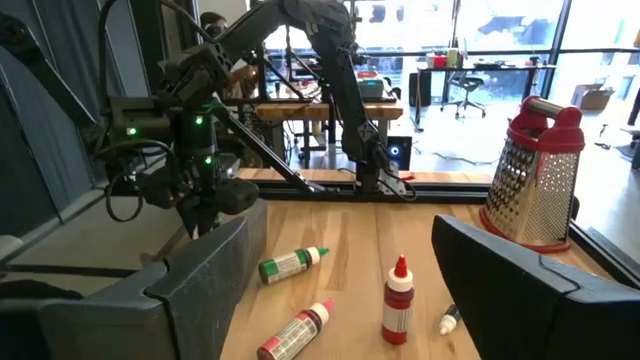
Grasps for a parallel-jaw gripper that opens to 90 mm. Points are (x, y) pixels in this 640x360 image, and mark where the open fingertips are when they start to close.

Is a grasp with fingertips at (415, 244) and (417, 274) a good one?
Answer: No

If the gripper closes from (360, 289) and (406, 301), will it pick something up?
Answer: No

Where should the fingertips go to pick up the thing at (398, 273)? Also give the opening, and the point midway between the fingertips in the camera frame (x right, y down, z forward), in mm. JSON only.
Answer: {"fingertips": [[377, 276], [422, 284]], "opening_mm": 50, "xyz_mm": [94, 119, 374]}

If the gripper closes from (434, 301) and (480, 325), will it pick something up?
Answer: No

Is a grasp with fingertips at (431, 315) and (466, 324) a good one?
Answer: Yes

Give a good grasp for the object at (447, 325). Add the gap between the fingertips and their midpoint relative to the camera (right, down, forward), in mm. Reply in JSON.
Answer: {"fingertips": [[444, 306], [447, 342]], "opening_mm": 59, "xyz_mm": [165, 190, 418]}

